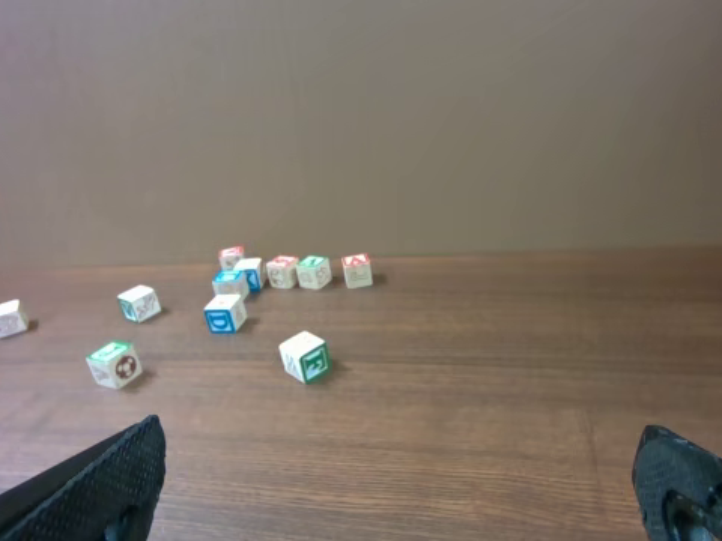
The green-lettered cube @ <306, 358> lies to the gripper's left.
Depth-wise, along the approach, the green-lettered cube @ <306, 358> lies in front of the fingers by 272 millimetres.
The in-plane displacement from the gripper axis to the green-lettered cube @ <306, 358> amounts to 81 millimetres to the left and 169 millimetres down.
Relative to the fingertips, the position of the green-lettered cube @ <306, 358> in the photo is higher.
